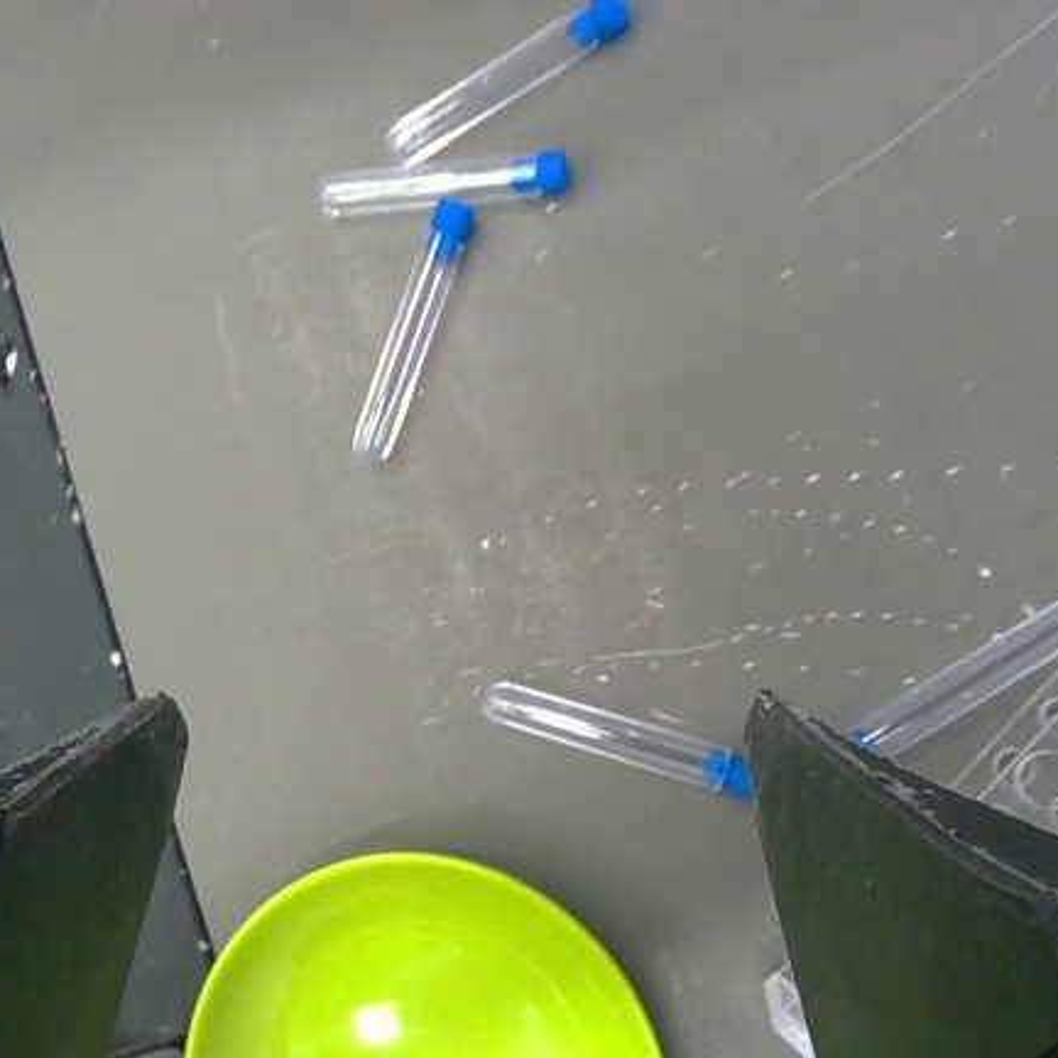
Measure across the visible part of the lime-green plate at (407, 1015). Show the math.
True size ≈ 13.9 cm
Edge pixels: (197, 1013), (642, 1013)
Size in the image = 642 − 197 = 445 px
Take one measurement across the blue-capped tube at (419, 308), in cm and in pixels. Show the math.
True size ≈ 8.6 cm
Edge pixels: (368, 455), (458, 201)
Size in the image = √((458 − 368)² + (455 − 201)²) = 269 px
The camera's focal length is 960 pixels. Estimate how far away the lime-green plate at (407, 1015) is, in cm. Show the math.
Distance = focal length × true size ÷ size in the image = 960 × 13.9 ÷ 445 = 30.0 cm
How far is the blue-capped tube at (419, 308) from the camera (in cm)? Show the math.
Distance = focal length × true size ÷ size in the image = 960 × 8.6 ÷ 269 = 30.7 cm
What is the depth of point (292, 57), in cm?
33.5
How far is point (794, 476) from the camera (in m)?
0.290
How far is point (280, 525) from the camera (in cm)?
32.4
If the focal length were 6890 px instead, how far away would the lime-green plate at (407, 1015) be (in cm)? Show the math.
Distance = focal length × true size ÷ size in the image = 6890 × 13.9 ÷ 445 = 215.2 cm
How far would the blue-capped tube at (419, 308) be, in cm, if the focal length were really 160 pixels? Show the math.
Distance = focal length × true size ÷ size in the image = 160 × 8.6 ÷ 269 = 5.1 cm
